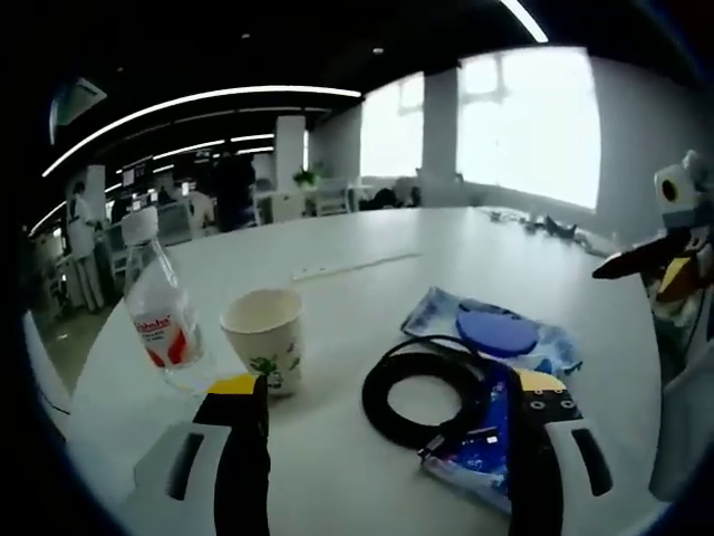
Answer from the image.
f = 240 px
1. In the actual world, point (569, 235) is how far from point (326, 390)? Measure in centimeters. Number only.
119.2
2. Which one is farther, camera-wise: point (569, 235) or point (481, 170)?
point (481, 170)
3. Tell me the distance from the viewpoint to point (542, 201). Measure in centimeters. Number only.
189.0
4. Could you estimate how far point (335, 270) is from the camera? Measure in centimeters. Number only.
45.4
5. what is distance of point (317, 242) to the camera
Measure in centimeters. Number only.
62.4
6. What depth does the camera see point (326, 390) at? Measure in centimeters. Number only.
19.8
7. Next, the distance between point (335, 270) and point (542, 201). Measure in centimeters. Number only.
234.8
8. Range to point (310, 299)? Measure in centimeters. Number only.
35.0
